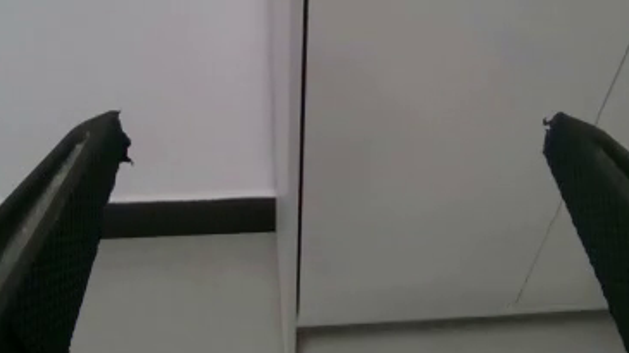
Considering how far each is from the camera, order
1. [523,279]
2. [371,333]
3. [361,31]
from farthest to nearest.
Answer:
[371,333]
[523,279]
[361,31]

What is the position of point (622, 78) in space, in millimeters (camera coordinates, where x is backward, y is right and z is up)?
(-482, 262, 84)

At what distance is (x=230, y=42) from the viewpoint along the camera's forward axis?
71.9 centimetres

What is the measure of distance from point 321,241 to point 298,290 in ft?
0.265

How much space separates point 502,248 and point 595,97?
0.647ft

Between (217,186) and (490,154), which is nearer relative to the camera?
(490,154)

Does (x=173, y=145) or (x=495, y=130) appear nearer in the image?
(x=495, y=130)

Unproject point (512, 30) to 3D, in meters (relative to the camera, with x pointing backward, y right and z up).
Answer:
(-0.437, 0.153, 0.114)

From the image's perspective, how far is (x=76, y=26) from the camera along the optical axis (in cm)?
68.1

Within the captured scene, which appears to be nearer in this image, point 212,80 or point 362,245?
point 362,245

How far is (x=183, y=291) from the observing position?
0.849 m

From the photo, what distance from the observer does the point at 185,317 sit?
0.823 meters

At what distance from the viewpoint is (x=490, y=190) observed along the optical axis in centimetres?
55.3

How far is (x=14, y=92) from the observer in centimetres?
72.6

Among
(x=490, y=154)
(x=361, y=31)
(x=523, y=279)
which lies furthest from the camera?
(x=523, y=279)

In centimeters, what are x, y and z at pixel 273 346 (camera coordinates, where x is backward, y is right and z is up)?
(-79.8, -6.0, -24.0)

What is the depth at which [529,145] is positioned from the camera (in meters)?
0.519

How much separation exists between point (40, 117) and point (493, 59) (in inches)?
23.82

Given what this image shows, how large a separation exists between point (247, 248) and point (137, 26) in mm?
391

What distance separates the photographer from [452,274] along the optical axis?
0.635 metres

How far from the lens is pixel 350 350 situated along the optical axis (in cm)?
79.2

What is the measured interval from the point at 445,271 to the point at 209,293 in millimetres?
382

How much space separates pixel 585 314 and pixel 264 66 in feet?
1.965
